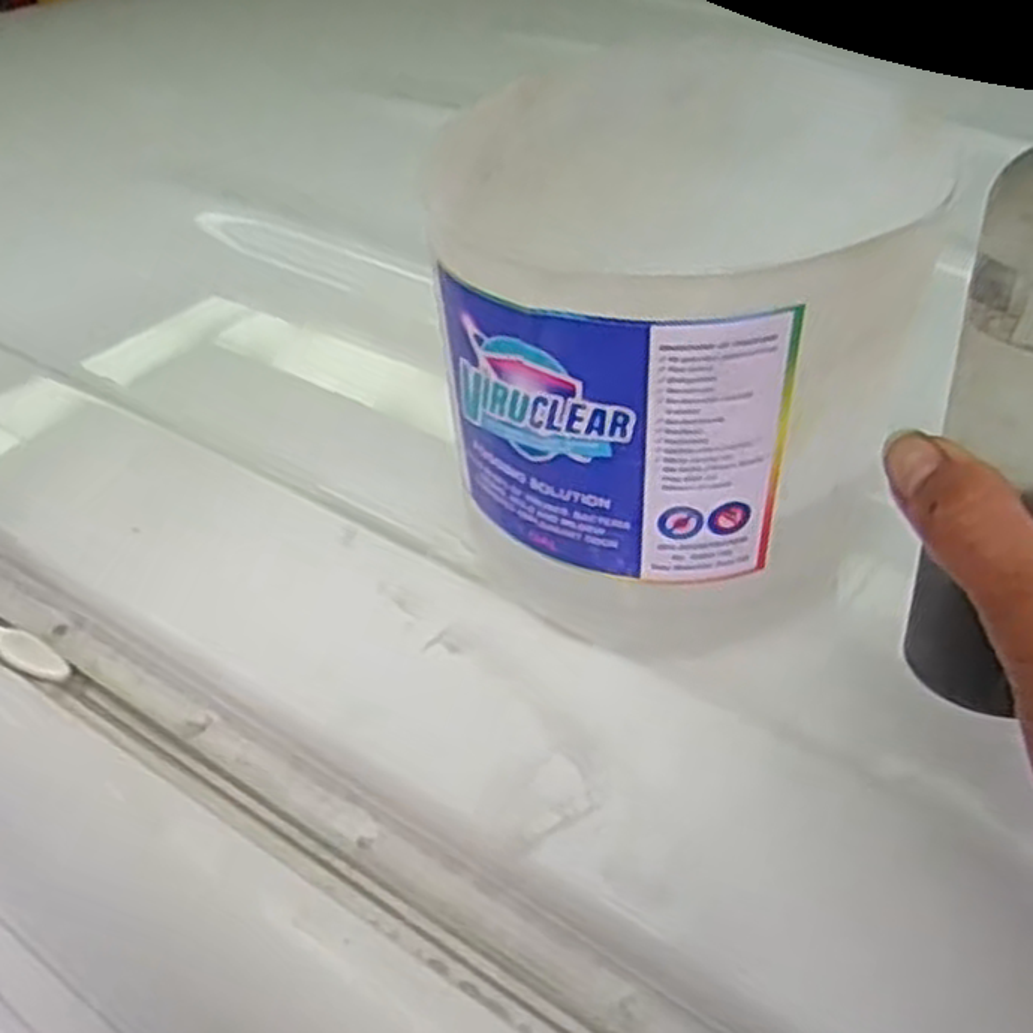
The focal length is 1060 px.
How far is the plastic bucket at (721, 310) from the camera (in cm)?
36.2
